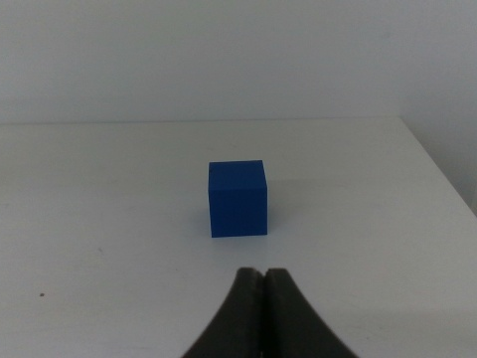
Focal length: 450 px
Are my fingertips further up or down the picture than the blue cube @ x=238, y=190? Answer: down
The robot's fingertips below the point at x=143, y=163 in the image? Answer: yes
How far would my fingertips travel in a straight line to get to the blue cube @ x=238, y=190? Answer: 26.0 centimetres
